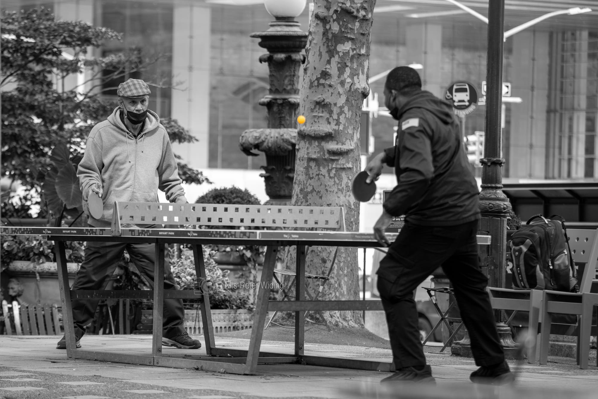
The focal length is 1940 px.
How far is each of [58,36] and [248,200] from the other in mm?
10372

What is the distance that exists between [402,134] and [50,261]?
548 inches

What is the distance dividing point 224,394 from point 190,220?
2.78 meters

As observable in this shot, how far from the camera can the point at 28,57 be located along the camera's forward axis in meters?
33.5

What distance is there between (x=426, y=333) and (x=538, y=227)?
17.5 metres

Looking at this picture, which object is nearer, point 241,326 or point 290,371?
point 290,371

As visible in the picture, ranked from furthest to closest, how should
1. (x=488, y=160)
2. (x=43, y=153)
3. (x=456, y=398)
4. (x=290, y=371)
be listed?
(x=43, y=153)
(x=488, y=160)
(x=290, y=371)
(x=456, y=398)

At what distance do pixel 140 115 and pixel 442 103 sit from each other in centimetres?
425

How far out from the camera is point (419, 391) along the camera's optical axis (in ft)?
14.4

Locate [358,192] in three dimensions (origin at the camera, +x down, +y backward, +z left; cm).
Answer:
(-4, -1095, -34)

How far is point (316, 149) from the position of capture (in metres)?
19.8

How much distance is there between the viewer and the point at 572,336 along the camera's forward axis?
59.2 ft

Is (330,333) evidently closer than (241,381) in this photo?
No

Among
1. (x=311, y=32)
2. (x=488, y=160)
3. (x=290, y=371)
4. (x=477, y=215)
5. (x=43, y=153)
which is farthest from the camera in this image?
(x=43, y=153)

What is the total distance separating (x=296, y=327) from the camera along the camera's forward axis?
13312 mm

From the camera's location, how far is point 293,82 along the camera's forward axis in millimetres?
23781

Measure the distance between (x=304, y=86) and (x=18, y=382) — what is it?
1019 centimetres

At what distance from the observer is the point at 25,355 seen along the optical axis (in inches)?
544

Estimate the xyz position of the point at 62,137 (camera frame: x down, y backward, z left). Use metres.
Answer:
(-1.04, -32.41, 3.95)

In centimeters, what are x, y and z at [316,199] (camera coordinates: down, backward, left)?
(0, -1978, -18)

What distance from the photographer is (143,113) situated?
556 inches

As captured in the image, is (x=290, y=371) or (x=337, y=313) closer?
(x=290, y=371)

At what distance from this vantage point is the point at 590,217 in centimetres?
2825
